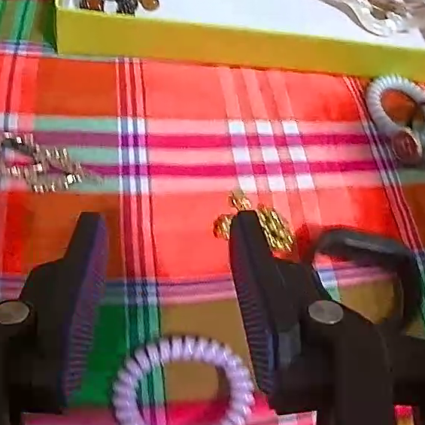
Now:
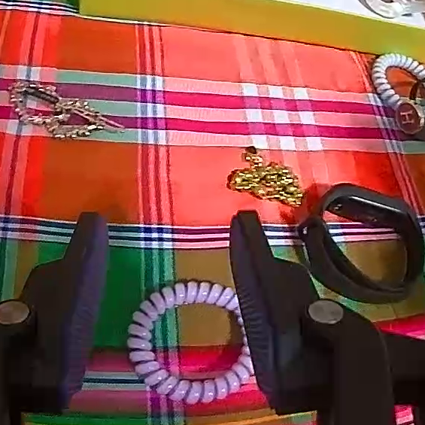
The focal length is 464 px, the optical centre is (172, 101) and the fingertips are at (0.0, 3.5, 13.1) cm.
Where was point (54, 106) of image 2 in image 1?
[33, 156]
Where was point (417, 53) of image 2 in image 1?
[414, 73]
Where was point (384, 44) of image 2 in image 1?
[379, 66]
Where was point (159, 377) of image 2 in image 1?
out of view
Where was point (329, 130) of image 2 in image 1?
[322, 165]
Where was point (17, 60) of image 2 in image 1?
out of view
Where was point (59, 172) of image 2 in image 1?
[40, 227]
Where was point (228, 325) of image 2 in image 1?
[215, 379]
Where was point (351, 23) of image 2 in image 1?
[343, 47]
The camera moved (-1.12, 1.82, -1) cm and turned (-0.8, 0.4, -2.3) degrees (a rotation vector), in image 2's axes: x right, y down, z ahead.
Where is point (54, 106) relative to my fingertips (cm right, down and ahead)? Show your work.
In image 1: (33, 156)
Lens distortion: small
Without the rotation = (33, 156) rotated by (0.8, -0.4, 2.3) degrees = (28, 144)
Parallax in y = 144 - 106 = 38 px
Pixels from centre = 144 - 101 = 43 px
Depth = (focal length × move down - pixels from centre × move ahead) / parallax = (464 × 1.82 - 43 × (-1)) / 38 = (844.48 - (-43)) / 38 = 887.48 / 38 = 23.4 cm
Right of the camera ≈ -6.1 cm
Down from the camera ≈ 0.2 cm
Offset = (right, down, depth) - fingertips = (-6.1, 0.2, 23.4) - (0.0, 3.5, 13.1) = (-6.1, -3.3, 10.3) cm
Between the fingers? no
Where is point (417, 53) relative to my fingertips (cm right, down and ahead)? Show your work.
In image 1: (414, 73)
Lens distortion: too large to triangulate
Estimated depth ≈ 29.5 cm
Right of the camera ≈ 17.4 cm
Down from the camera ≈ -3.4 cm
Offset = (right, down, depth) - fingertips = (17.4, -3.4, 29.5) - (0.0, 3.5, 13.1) = (17.4, -6.9, 16.4) cm
Between the fingers? no
